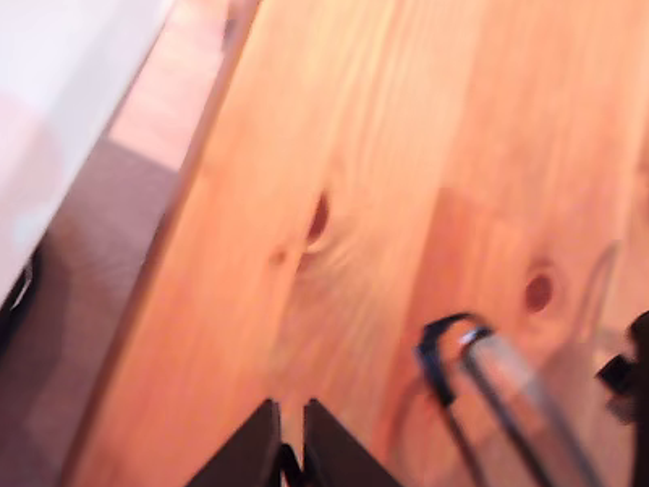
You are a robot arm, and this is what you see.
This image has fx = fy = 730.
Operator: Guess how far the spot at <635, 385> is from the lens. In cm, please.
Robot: 17.3 cm
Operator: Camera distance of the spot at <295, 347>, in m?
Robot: 0.235 m
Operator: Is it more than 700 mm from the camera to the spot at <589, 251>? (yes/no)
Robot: no
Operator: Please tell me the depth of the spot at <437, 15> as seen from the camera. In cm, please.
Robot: 29.2 cm
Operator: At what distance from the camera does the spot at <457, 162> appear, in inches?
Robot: 11.1 in
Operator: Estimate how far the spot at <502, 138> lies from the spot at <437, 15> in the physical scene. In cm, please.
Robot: 5.4 cm
